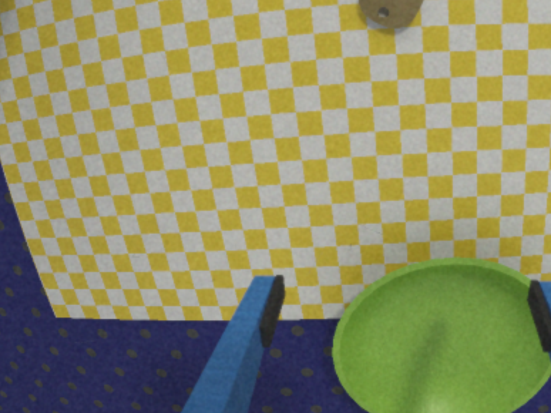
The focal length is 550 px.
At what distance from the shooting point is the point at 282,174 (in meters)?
0.215

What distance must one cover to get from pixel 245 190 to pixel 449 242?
3.35 inches

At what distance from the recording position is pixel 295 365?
26.0cm

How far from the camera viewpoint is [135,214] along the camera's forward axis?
9.30 inches

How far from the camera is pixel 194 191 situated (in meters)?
0.226

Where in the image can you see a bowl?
(442, 345)

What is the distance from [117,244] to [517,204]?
0.572ft

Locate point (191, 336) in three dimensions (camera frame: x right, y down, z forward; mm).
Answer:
(-43, 63, 265)

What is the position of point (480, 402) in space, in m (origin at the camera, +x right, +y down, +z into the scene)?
(0.093, 0.093, 0.232)

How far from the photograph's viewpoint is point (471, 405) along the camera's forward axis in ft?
0.767

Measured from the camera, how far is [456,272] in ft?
0.692

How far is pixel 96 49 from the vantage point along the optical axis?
207 mm

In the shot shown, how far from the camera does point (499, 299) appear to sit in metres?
0.216
